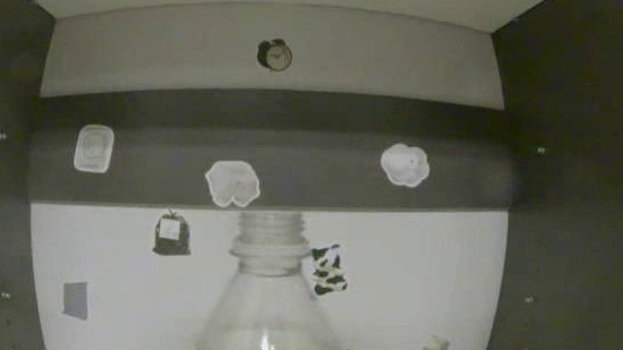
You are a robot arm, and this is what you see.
Q1. In this picture, how far from the camera is pixel x=520, y=324? Report lengths in inches.
A1. 11.1 inches.

Q2. Any idea how far pixel x=270, y=343 is from pixel x=308, y=146? Report lengths in inches.
A2. 8.3 inches.

Q3. is pixel x=131, y=63 closer than 20 inches to the camera
True or false?
A3. True.

Q4. Find the distance between pixel x=270, y=15 and the camera. Report lengths in inches.
A4. 12.2 inches.

Q5. Which one's nearer, pixel x=270, y=343 or pixel x=395, y=187?
A5. Pixel x=270, y=343.

Q6. what is distance of pixel x=103, y=255 to the camera
Report lengths in inches.
A6. 10.6 inches.

Q7. the depth at pixel x=308, y=146? Report lengths in inches.
A7. 11.9 inches.

